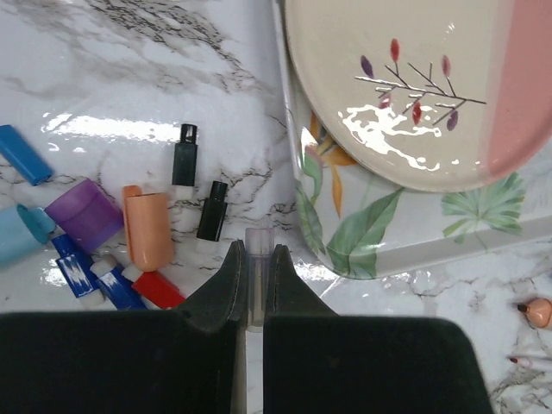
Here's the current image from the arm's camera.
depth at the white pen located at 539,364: 27.5 cm
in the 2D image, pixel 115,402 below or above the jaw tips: below
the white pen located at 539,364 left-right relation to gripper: right
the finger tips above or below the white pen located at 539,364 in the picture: above
